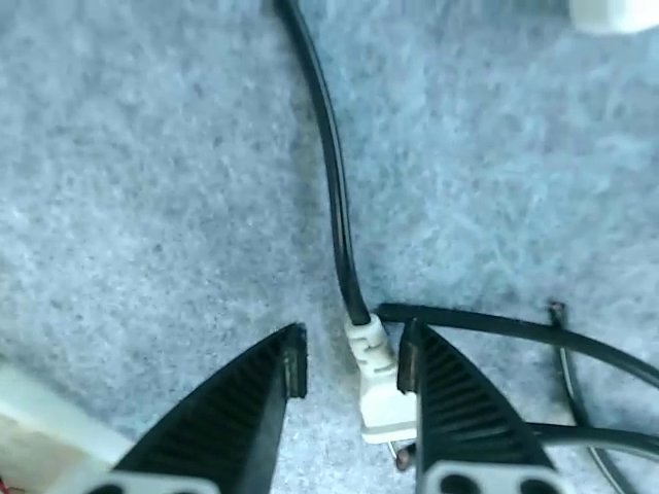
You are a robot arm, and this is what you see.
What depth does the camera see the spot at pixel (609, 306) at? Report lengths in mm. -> Roughly 118mm
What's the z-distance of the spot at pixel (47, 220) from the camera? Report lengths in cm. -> Roughly 11.9cm
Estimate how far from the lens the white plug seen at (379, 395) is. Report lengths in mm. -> Roughly 127mm
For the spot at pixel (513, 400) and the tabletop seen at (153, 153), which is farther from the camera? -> The spot at pixel (513, 400)
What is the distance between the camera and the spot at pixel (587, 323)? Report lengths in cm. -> Roughly 12.1cm
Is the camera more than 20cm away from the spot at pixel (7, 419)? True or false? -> False
